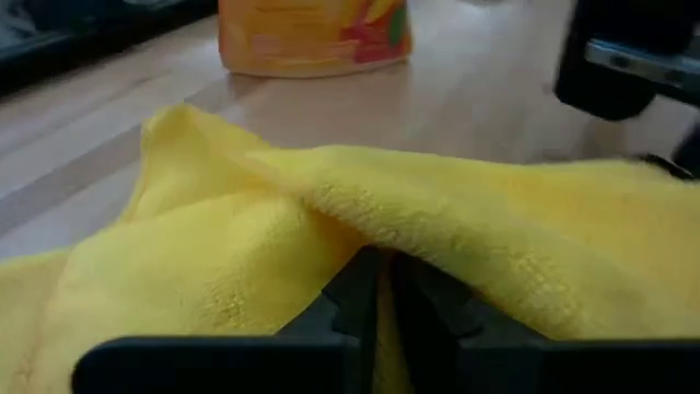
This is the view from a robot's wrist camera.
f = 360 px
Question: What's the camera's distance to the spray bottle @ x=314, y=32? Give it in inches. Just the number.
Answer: 8.5

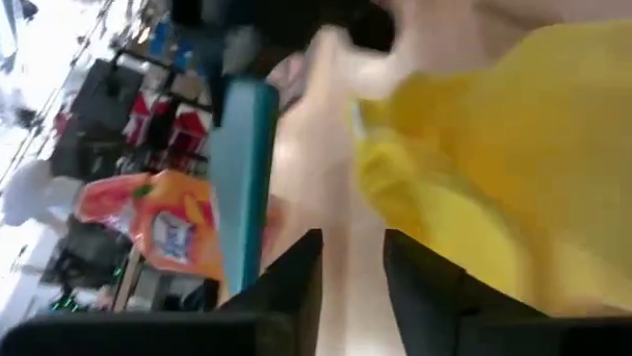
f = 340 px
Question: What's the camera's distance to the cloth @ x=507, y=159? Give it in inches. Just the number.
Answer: 6.8

